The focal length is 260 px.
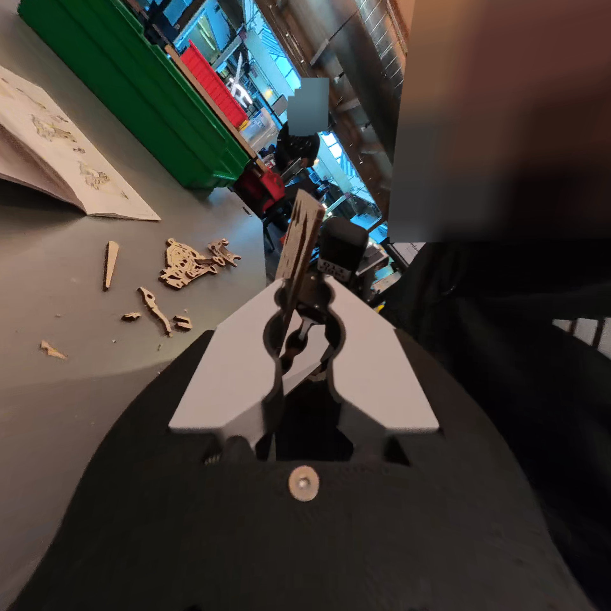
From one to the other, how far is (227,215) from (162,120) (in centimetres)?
18.3

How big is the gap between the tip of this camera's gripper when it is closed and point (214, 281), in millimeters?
182

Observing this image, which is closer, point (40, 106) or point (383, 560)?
point (383, 560)

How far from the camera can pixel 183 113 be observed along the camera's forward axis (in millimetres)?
367

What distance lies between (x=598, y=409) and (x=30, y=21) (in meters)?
0.71

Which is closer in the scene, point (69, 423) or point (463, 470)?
point (463, 470)

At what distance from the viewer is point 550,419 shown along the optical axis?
179 millimetres

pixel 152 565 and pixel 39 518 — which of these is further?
pixel 39 518

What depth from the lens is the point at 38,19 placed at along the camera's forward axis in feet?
1.07

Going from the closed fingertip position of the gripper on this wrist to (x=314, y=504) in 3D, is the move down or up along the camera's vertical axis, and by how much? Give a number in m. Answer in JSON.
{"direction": "down", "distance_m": 0.051}

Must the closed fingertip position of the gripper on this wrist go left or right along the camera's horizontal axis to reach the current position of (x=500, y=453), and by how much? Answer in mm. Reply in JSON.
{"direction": "right", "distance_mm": 44}

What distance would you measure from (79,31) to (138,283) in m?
0.40

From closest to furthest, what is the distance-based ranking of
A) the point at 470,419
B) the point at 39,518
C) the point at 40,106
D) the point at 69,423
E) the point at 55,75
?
the point at 470,419
the point at 39,518
the point at 69,423
the point at 40,106
the point at 55,75

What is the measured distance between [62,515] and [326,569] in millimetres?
110

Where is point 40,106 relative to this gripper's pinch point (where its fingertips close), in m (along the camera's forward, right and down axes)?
(0.082, -0.242, -0.166)

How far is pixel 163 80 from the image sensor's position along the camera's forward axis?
0.35 metres

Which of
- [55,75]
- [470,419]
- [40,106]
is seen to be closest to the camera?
[470,419]

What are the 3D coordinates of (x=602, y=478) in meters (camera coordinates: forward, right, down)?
(0.152, 0.177, 0.103)

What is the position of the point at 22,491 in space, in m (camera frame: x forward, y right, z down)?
(0.088, -0.097, 0.064)

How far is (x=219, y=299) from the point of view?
28.0 centimetres

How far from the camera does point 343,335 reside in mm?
92

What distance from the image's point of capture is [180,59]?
4.484 feet

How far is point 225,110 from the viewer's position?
5.044 ft

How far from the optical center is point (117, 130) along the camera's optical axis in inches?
13.68

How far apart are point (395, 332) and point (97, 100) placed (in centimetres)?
51.5

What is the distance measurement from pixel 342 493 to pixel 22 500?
0.11 metres

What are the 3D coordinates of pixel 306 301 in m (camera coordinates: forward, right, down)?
(0.279, 0.002, -0.004)
